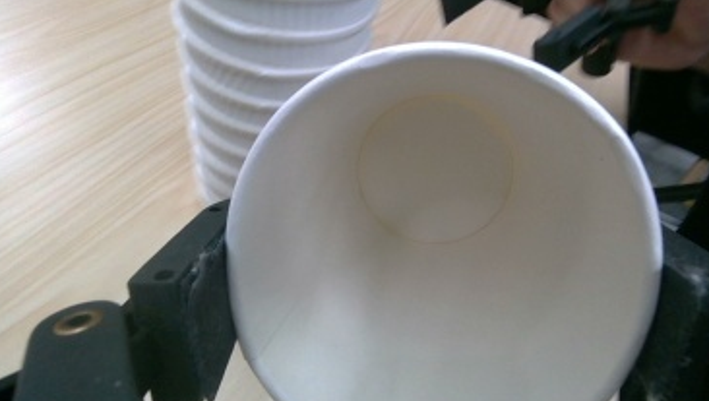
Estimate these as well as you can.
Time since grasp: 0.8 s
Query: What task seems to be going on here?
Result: Handling paper cups
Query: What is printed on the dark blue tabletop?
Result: The tabletop is light wood-grain, not dark blue.
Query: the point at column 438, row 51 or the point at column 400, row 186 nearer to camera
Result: the point at column 438, row 51
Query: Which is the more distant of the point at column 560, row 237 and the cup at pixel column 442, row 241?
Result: the cup at pixel column 442, row 241
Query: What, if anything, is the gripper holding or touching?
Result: The gripper is holding a white cup between its black jaws.
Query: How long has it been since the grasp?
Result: It has been 0.8 s since the grasp.
